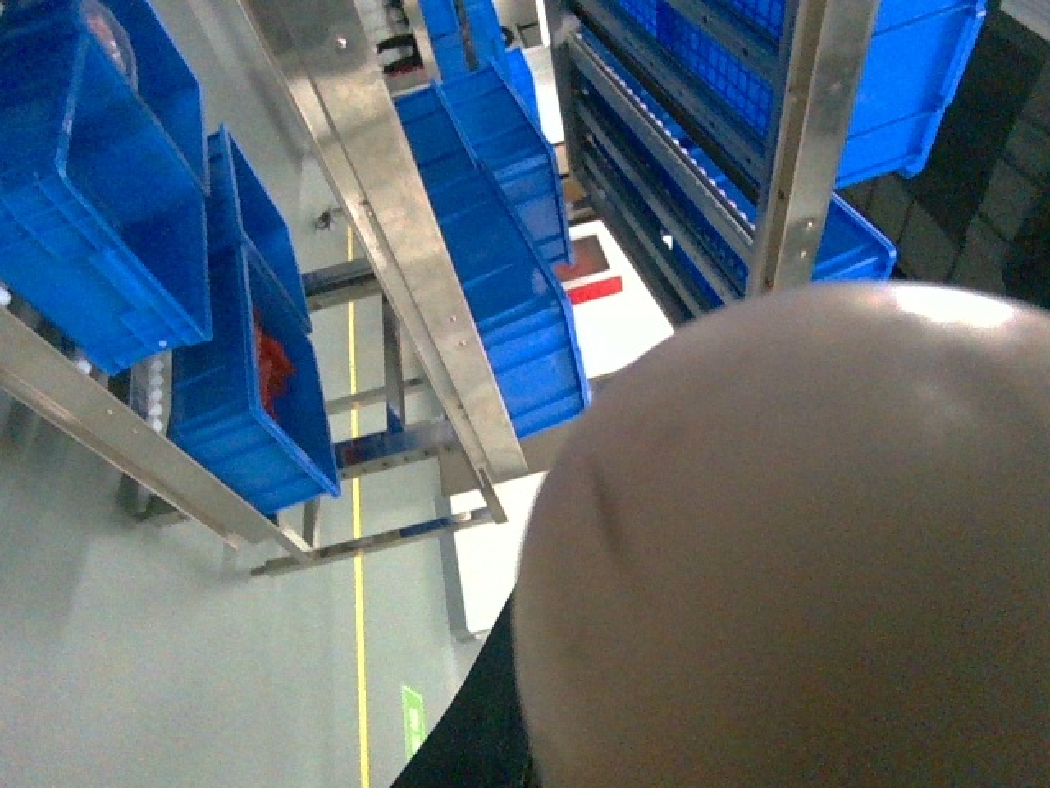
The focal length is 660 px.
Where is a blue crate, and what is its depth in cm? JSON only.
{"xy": [104, 250], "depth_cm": 83.5}
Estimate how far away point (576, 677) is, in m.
0.076
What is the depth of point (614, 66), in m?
1.465
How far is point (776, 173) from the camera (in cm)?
85.9
